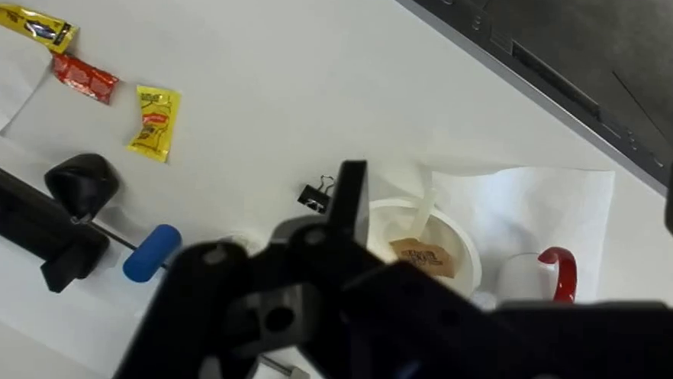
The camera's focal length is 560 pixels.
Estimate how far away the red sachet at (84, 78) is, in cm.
51.1
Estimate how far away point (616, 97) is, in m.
1.41
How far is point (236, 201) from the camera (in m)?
0.58
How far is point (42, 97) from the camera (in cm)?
55.0
